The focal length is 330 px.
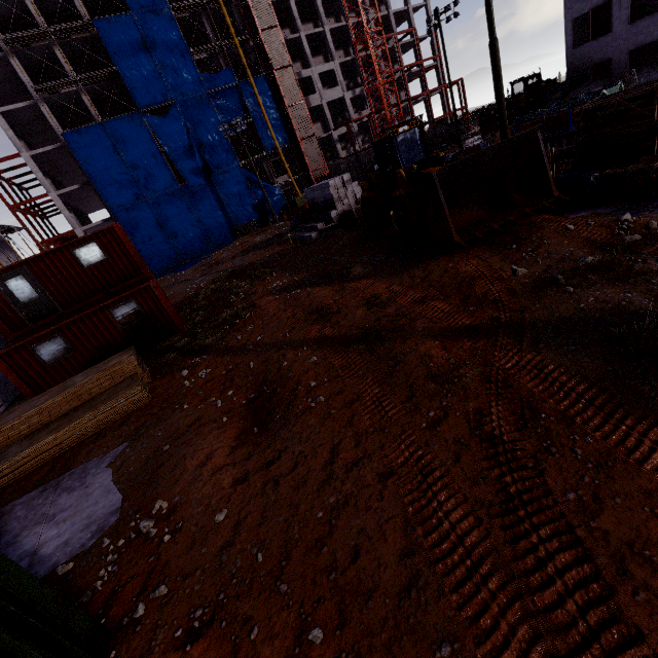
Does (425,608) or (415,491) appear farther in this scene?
(415,491)

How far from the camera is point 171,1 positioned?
39531 millimetres

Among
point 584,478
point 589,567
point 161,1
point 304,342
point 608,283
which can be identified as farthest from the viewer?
point 161,1

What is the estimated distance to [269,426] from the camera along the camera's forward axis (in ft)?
22.8

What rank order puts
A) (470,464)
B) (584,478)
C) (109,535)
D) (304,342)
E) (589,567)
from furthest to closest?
1. (304,342)
2. (109,535)
3. (470,464)
4. (584,478)
5. (589,567)

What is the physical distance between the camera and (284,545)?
448 cm

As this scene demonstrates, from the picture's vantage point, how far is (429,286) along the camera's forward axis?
966cm

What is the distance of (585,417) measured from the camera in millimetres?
4430

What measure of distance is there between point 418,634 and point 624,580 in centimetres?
195

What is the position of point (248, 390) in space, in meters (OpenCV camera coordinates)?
(-2.11, 1.60, 8.59)

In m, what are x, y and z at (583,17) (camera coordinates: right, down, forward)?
(23.36, -28.55, 30.20)

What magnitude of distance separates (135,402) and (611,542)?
404 inches

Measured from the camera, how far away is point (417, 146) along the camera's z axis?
39844mm

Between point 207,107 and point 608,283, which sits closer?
point 608,283

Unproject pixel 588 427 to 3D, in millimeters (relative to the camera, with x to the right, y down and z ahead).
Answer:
(3409, 1289, 4320)

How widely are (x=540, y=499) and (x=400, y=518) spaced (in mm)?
1635

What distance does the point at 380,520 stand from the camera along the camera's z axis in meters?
4.25

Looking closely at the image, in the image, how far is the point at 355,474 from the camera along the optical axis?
16.4 feet

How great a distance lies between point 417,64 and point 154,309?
2245 inches

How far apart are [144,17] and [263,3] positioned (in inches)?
530

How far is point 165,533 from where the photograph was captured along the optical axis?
17.4 ft

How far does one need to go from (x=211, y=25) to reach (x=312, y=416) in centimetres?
5438

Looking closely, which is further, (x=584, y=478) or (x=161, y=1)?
(x=161, y=1)
